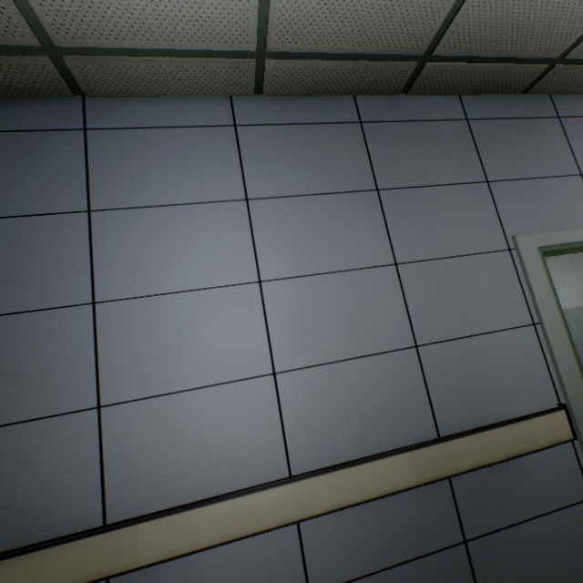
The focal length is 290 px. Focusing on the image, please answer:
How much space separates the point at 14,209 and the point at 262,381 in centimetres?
151

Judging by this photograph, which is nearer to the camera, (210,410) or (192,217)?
(210,410)

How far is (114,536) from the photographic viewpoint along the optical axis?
1.19 metres

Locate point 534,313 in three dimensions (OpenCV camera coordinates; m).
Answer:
(1.51, 0.14, 1.82)

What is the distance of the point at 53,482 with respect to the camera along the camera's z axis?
1246 mm

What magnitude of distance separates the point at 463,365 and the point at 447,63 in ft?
6.14

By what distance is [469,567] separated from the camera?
1.45 metres

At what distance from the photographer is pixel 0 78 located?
57.7 inches

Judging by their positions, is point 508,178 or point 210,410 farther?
point 508,178

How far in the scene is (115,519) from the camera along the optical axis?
1.25m

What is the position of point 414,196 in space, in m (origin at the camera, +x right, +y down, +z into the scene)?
(0.78, -0.61, 1.86)

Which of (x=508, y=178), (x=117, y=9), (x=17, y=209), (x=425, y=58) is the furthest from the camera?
(x=508, y=178)

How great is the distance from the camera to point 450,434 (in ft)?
5.15

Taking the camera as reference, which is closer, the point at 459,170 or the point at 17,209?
the point at 17,209

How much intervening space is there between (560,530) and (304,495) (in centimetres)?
144

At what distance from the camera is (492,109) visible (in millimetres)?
2129

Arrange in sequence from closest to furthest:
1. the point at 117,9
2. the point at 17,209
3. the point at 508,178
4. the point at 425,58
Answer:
the point at 117,9
the point at 17,209
the point at 425,58
the point at 508,178

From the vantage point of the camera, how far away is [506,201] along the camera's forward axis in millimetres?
1969

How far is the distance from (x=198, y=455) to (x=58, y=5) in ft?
6.70

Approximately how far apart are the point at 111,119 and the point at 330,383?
1.89 metres

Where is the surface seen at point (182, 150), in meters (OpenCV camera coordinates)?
(-0.62, -0.80, 1.67)

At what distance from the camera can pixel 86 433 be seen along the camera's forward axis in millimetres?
1303

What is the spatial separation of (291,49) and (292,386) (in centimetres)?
179
